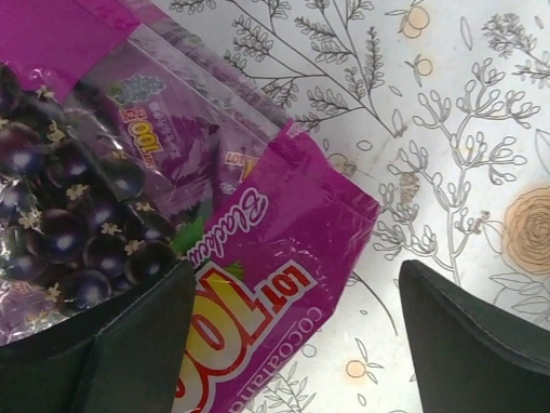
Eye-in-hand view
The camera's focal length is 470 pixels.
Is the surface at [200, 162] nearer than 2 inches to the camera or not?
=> no
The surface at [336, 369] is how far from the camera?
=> It's 7.9 inches away.
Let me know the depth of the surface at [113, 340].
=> About 3.4 inches from the camera.
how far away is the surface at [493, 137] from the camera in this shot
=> 7.6 inches from the camera.
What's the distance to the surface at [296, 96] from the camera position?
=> Depth: 7.5 inches.
